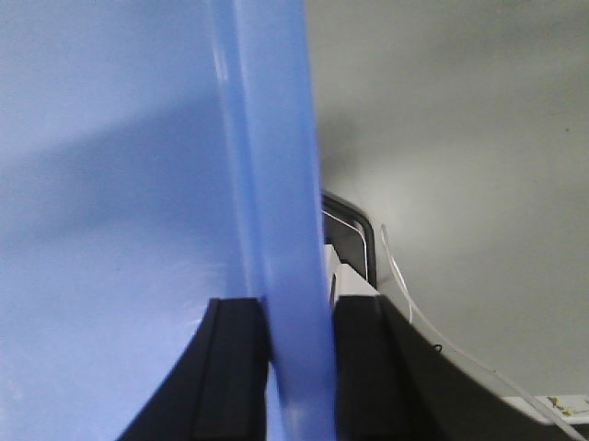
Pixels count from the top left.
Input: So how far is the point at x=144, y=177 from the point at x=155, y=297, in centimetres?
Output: 3.9 centimetres
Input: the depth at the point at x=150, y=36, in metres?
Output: 0.134 metres
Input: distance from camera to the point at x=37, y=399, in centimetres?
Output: 16.5 centimetres
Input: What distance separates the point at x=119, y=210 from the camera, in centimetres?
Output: 13.9 centimetres
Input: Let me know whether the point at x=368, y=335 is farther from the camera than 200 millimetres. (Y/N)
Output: N
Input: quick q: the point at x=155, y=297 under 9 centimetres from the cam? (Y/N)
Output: N
